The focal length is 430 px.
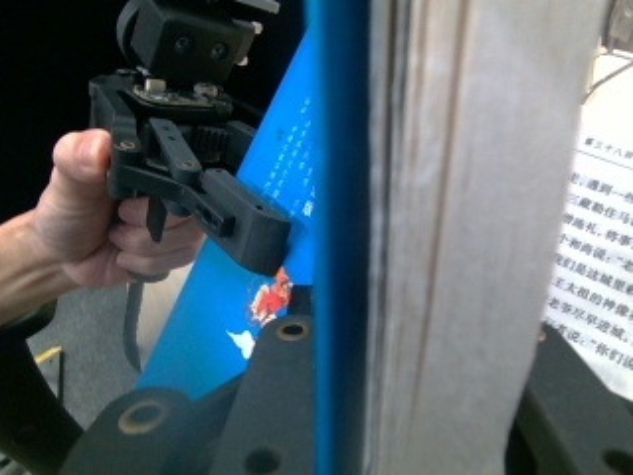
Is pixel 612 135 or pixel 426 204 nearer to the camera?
pixel 426 204

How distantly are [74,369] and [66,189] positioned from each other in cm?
150.5

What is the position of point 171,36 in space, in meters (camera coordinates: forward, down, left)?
(0.202, -0.093, 0.067)

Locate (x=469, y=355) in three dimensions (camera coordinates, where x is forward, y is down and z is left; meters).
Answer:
(0.052, 0.014, -0.019)

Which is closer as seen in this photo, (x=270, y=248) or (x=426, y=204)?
(x=426, y=204)

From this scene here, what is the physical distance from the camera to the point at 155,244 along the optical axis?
0.777 feet

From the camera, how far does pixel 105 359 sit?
144.9 cm

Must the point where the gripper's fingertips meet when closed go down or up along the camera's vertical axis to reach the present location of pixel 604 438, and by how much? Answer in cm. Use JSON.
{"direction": "down", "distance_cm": 1.8}

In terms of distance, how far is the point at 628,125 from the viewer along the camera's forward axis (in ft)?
0.904

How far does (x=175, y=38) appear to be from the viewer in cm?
20.4

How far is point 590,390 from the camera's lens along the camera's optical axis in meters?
0.058

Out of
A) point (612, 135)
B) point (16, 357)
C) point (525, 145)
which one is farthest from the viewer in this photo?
point (16, 357)

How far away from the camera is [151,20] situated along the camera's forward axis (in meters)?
0.200

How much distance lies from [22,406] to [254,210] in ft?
1.532

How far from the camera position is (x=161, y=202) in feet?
0.616

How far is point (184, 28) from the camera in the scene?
0.667ft

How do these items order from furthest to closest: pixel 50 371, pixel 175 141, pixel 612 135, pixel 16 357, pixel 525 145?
pixel 50 371, pixel 16 357, pixel 612 135, pixel 175 141, pixel 525 145

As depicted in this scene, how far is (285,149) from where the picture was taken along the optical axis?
0.648ft

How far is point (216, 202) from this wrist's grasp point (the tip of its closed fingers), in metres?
0.070

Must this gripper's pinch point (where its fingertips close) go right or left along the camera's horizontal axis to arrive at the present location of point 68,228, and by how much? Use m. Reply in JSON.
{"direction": "left", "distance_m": 0.140}

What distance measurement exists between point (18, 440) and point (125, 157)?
1.531 ft

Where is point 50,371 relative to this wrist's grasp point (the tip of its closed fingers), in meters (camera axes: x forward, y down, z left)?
(1.375, 0.439, 0.898)

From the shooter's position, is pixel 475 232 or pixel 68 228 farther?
pixel 68 228

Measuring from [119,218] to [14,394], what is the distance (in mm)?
349

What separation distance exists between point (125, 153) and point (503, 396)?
0.493 feet

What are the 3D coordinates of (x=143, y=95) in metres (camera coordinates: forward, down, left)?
(0.203, -0.065, 0.079)

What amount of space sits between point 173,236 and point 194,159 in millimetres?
83
